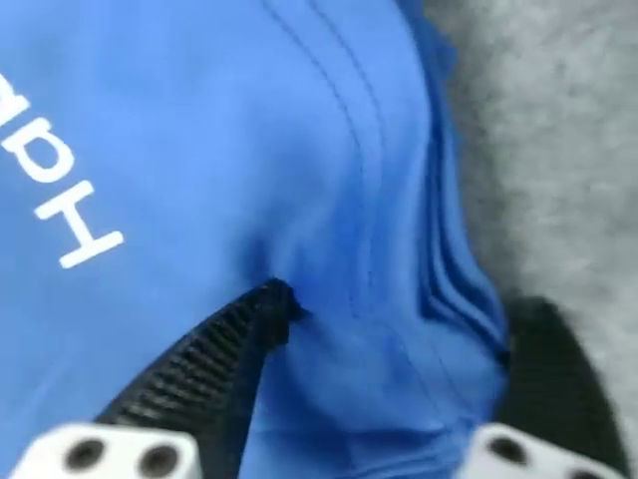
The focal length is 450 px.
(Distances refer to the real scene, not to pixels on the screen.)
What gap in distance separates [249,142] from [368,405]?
7.9 centimetres

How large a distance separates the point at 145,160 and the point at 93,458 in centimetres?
7.3

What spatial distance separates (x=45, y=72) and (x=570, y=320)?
14.3 cm

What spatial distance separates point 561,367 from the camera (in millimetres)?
96

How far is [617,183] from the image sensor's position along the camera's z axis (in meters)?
0.098

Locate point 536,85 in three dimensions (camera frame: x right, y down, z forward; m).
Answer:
(0.047, -0.031, 0.095)

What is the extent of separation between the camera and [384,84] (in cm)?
9.7

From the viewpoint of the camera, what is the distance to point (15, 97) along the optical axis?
0.117m

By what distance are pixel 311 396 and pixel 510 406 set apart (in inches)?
2.36

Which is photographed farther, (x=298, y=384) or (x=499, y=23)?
(x=298, y=384)

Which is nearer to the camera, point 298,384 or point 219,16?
point 219,16

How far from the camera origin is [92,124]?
0.118 m

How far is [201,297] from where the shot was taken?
0.133m

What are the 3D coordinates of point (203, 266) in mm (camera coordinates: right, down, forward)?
(-31, 9, 129)

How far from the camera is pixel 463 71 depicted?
0.097 meters

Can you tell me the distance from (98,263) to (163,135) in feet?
0.151

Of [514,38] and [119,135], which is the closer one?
[514,38]

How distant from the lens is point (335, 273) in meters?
0.118

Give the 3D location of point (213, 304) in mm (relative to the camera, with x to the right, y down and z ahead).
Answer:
(-29, 20, 133)

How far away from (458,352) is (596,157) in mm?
55

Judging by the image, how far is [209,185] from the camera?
0.392ft
